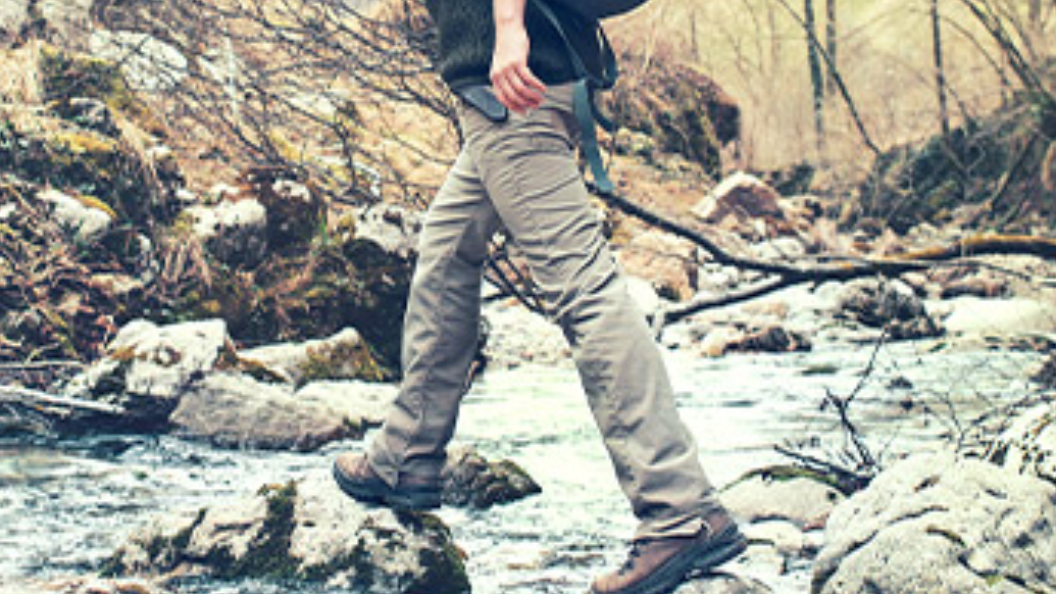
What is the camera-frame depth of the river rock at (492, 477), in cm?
580.1
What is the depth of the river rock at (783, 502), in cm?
533.2
